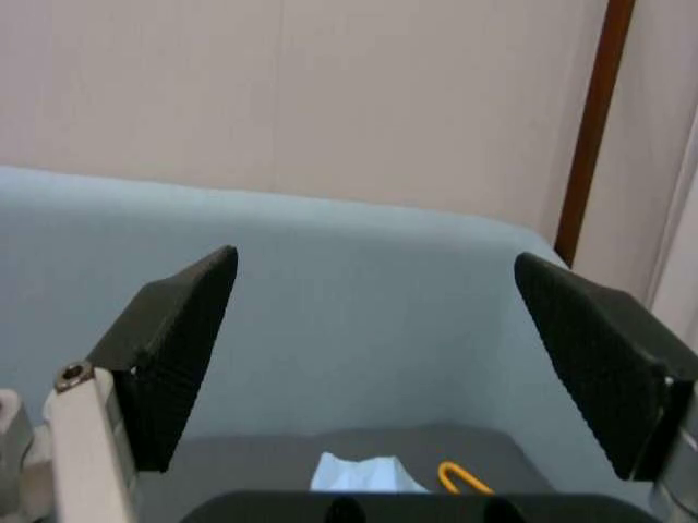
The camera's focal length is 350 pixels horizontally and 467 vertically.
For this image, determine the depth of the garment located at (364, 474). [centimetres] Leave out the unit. 57.0
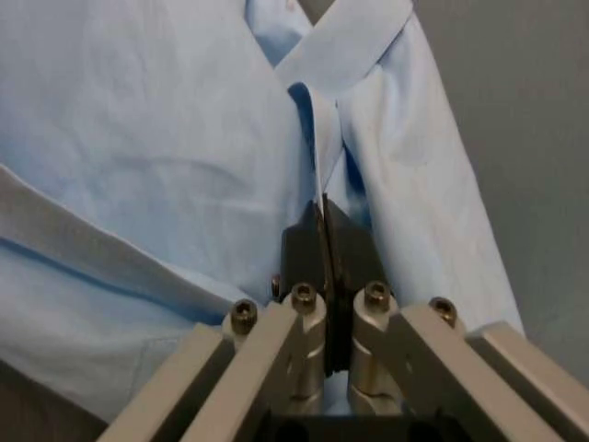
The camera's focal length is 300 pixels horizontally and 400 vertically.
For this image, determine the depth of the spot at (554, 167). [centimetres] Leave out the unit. 41.1
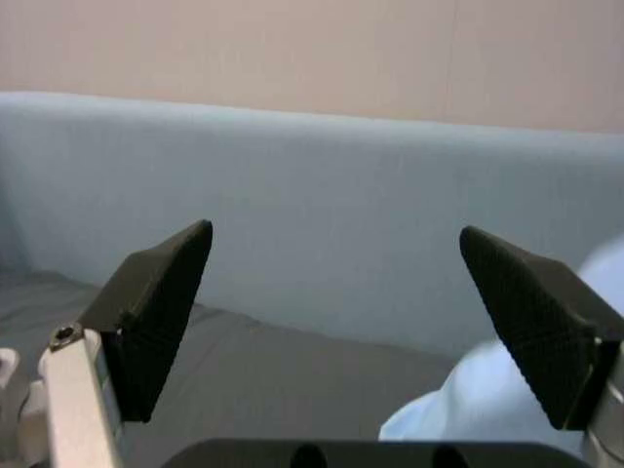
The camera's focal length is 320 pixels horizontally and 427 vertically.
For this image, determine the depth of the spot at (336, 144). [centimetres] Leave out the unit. 67.2
